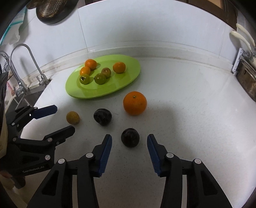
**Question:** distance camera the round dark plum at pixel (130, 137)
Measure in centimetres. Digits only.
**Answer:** 12.7

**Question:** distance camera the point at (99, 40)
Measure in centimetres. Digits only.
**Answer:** 28.4

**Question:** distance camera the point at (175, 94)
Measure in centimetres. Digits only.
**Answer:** 19.8

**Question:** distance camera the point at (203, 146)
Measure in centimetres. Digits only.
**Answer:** 12.4

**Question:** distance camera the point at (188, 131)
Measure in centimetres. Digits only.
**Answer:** 14.4

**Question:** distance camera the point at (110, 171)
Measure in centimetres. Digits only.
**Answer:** 11.9

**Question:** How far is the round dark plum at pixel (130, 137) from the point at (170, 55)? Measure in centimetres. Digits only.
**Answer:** 33.9

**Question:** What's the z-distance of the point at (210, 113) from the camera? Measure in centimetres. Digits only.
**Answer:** 16.0

